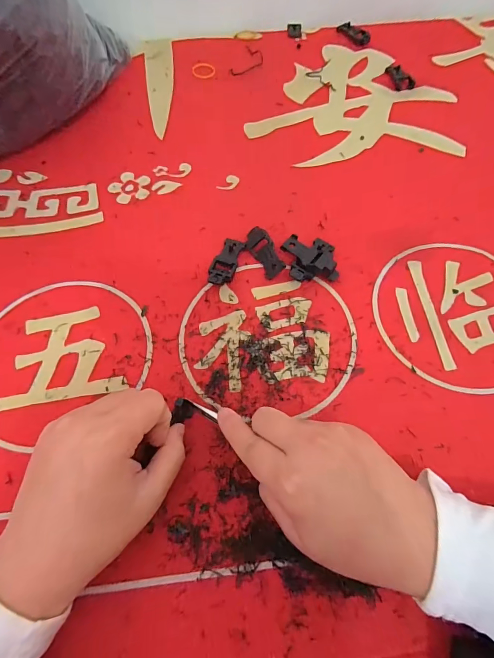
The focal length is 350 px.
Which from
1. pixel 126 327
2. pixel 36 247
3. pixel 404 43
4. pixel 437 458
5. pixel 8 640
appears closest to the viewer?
pixel 8 640

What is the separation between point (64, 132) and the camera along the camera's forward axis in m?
0.40

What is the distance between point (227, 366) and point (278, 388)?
44 mm

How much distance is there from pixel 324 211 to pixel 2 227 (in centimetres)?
31.6

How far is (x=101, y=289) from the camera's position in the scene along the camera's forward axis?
0.31m

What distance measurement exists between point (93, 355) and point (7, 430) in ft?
0.25

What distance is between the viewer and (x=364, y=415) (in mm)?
261

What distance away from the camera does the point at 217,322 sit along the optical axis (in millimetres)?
295

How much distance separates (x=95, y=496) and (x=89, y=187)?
31.0 cm

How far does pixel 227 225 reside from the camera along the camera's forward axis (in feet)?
1.12

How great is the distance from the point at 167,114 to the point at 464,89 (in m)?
0.37

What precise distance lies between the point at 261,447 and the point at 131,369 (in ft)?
0.42

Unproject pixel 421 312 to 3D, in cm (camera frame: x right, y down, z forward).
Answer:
(14.9, -1.4, 29.7)

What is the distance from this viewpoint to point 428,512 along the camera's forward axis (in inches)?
7.25

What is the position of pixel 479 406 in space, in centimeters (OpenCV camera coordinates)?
(17.3, 5.7, 26.0)

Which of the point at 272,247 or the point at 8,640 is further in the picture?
the point at 272,247

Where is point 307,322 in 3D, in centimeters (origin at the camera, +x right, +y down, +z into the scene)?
(5.1, -0.6, 29.4)

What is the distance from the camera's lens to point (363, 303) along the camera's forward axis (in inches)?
11.83

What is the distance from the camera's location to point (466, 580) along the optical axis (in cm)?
16.8

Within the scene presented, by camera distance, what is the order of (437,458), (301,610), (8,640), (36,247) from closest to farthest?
1. (8,640)
2. (301,610)
3. (437,458)
4. (36,247)

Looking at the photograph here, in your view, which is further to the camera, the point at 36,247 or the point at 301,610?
the point at 36,247

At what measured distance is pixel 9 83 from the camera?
0.983ft

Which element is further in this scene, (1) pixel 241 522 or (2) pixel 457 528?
(1) pixel 241 522
